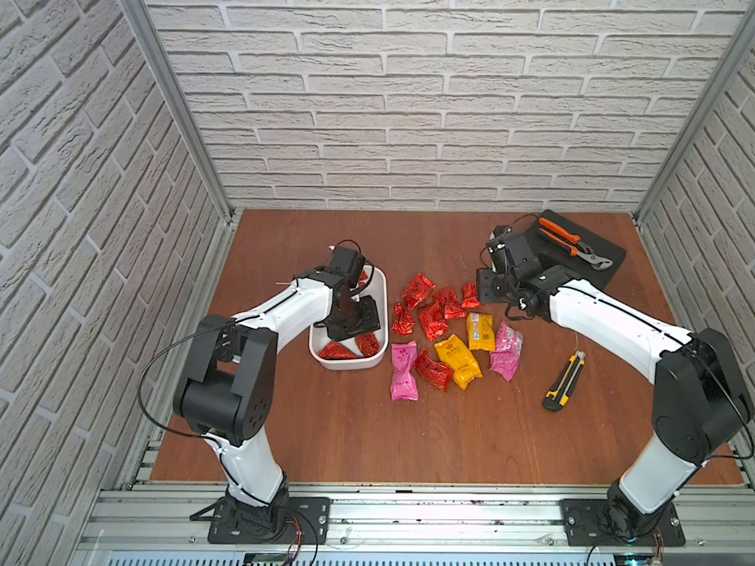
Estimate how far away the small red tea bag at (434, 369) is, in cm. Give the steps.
True span ≈ 9.2 cm
Opposite edges: (418, 353), (450, 385)
Span in pixels = √((450 − 418)² + (385 − 353)²) = 45 px
Focal length ≈ 440 px
Depth = focal length × true span / span in pixels = 440 × 9.2 / 45 = 90.0 cm
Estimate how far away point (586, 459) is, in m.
0.83
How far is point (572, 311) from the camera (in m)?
0.60
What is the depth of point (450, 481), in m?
0.80
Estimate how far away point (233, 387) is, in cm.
49.4
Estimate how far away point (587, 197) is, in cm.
123.4
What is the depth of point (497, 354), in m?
0.92
